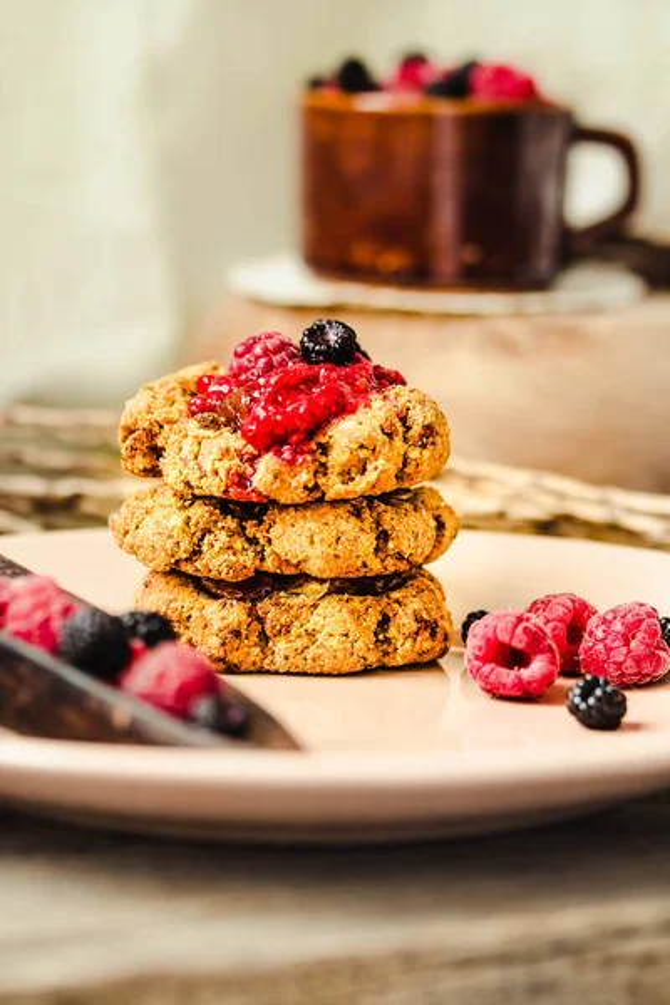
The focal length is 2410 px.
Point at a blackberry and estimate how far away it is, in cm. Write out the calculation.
Pixel: (96, 644)
Edges: (66, 622), (126, 665)
Size in the image = √((126 − 66)² + (665 − 622)²) = 74 px
Actual size ≈ 1.2 cm
Distance from the camera = focal length × actual size / size in the image = 2410 × 1.2 / 74 = 39.1 cm
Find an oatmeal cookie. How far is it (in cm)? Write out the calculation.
Pixel: (283, 533)
Edges: (116, 533), (454, 533)
Size in the image = 454 − 116 = 338 px
Actual size ≈ 6.7 cm
Distance from the camera = focal length × actual size / size in the image = 2410 × 6.7 / 338 = 47.8 cm
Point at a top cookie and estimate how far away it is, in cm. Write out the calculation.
Pixel: (283, 426)
Edges: (123, 426), (448, 429)
Size in the image = √((448 − 123)² + (429 − 426)²) = 325 px
Actual size ≈ 6.3 cm
Distance from the camera = focal length × actual size / size in the image = 2410 × 6.3 / 325 = 46.7 cm
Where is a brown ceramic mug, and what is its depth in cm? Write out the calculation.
Pixel: (446, 190)
Edges: (302, 183), (637, 196)
Size in the image = √((637 − 302)² + (196 − 183)²) = 335 px
Actual size ≈ 10.2 cm
Distance from the camera = focal length × actual size / size in the image = 2410 × 10.2 / 335 = 73.4 cm
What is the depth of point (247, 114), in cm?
97.5
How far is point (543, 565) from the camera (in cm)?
53.0
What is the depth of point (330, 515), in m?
0.473
